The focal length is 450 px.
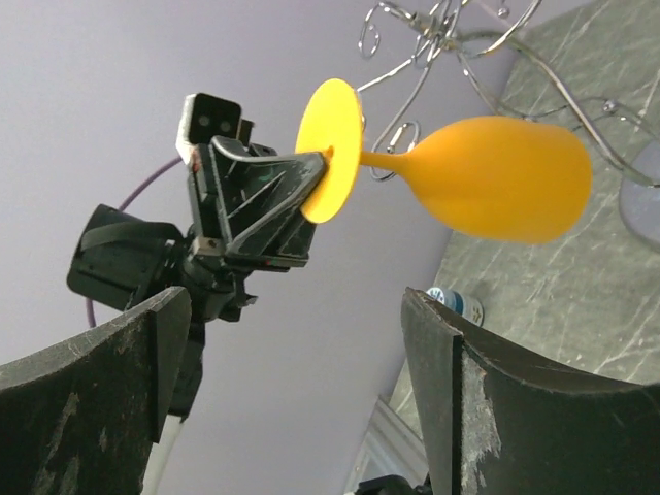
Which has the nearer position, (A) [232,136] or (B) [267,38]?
(A) [232,136]

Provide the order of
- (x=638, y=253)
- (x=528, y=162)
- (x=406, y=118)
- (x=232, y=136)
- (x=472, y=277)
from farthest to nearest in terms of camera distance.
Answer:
(x=406, y=118)
(x=472, y=277)
(x=638, y=253)
(x=232, y=136)
(x=528, y=162)

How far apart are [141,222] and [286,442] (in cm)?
56.1

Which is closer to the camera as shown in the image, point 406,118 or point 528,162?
point 528,162

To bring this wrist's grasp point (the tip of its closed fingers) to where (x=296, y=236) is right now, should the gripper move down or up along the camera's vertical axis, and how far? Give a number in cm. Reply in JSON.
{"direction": "up", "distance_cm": 2.5}

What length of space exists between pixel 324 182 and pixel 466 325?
0.146 m

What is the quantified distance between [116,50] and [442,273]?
2.015 ft

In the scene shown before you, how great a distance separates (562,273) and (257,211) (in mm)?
439

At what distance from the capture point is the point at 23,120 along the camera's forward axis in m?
0.588

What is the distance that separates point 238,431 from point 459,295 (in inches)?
16.63

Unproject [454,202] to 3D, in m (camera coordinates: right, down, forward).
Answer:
(0.072, -0.026, 0.265)

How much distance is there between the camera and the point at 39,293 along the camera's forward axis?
620mm

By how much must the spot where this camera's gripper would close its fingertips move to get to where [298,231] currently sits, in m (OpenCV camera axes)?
(-0.008, -0.028, 0.129)

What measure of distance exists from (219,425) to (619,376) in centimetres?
56.8

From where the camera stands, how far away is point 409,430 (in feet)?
2.351

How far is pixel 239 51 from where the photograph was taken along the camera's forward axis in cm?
66.6

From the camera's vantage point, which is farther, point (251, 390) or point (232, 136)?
point (251, 390)

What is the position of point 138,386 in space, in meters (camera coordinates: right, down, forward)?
(-0.045, 0.033, 0.104)

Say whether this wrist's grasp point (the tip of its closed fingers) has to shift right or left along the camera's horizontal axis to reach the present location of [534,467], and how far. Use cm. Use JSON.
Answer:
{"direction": "right", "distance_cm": 4.0}

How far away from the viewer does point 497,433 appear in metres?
0.074

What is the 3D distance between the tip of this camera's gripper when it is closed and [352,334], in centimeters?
64.8

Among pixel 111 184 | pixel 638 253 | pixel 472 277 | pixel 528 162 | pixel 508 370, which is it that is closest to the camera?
pixel 508 370

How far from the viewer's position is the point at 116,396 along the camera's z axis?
0.092 m

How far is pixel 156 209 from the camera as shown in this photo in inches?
25.69

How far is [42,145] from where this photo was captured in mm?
599

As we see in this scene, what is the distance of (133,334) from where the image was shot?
0.102 meters

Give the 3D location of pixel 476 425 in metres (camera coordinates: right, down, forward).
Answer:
(0.027, 0.033, 0.083)
